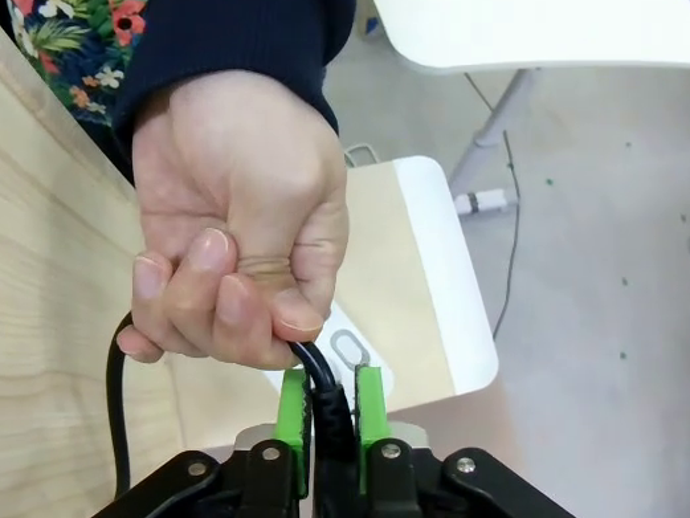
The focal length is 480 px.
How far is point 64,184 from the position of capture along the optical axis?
20.9cm

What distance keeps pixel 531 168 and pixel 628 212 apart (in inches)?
15.51

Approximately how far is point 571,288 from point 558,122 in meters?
0.588

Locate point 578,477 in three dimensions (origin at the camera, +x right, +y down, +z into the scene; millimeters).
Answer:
(711, 652, 1224)

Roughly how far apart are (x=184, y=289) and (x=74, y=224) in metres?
0.114

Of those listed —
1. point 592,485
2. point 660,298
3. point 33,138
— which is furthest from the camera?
point 660,298

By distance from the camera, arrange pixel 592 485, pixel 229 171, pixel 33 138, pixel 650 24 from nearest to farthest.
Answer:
pixel 229 171
pixel 33 138
pixel 650 24
pixel 592 485

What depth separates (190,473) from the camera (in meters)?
0.091

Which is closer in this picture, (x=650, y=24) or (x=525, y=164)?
(x=650, y=24)

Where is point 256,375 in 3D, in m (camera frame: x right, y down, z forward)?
(-0.066, 0.088, 0.349)

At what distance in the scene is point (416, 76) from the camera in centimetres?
154.9

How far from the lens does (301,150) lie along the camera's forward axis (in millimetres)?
149

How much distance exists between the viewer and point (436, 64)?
506 mm

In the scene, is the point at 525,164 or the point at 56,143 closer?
the point at 56,143

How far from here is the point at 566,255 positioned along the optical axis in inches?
55.12

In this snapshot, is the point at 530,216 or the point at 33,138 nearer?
the point at 33,138

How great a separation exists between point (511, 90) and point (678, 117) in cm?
142.0

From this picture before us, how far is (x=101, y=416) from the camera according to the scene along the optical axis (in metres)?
0.205

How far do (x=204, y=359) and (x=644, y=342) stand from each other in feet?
4.884

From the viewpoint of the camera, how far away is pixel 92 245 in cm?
23.5

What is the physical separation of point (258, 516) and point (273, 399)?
0.899 ft

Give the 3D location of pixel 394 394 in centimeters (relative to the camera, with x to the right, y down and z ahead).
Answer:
(3.7, 10.1, 34.7)

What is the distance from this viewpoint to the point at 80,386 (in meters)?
0.190
